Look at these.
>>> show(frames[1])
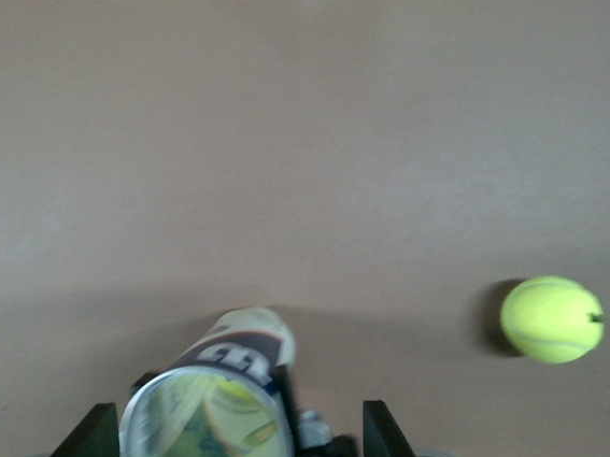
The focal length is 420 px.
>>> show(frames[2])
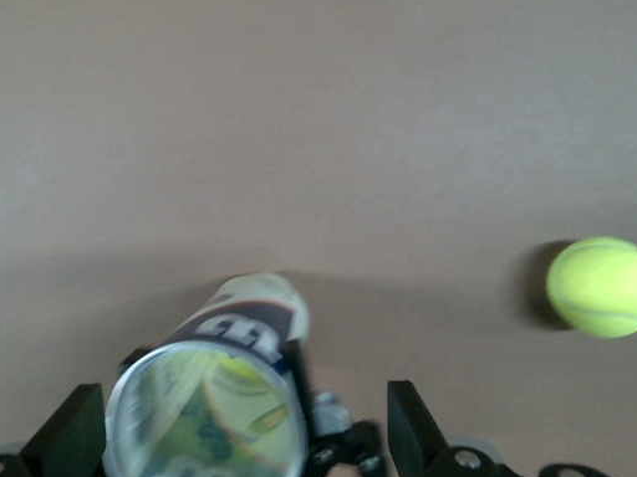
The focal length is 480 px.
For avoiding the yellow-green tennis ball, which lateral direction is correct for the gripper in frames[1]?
Left
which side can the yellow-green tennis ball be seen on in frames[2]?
Right
